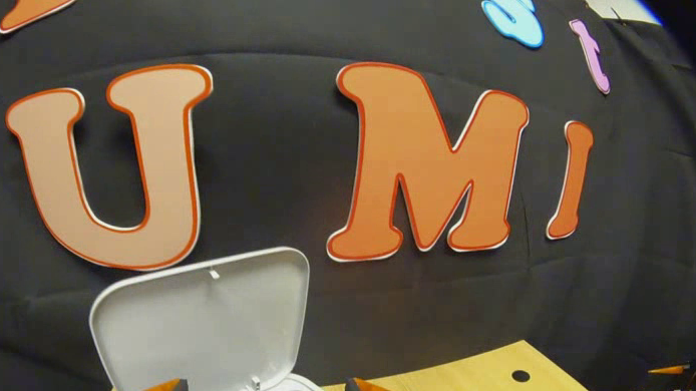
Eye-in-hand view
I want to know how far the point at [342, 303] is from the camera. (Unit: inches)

19.2 in.

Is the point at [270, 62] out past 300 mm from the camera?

Yes.

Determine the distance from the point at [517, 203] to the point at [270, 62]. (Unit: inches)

19.6 in.

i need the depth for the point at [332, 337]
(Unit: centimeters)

50.2 cm.

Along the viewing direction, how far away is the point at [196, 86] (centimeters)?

34.1 cm.

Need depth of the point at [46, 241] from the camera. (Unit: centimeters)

31.6 cm.

